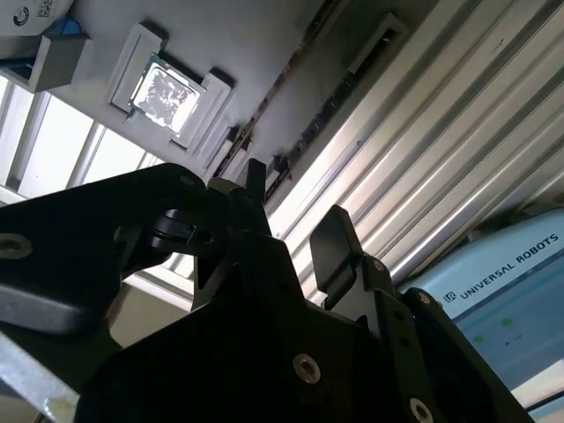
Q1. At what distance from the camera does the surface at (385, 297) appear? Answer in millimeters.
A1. The depth is 97 millimeters.

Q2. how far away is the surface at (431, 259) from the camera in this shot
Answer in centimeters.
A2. Approximately 29.9 centimeters.

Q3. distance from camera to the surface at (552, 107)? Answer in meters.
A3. The camera is 0.235 meters from the surface at (552, 107).

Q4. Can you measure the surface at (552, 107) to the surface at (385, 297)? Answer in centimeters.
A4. I get 22.9 centimeters.

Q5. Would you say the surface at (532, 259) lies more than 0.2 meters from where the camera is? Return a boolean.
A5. True

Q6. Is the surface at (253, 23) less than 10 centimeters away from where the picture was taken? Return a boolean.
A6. False

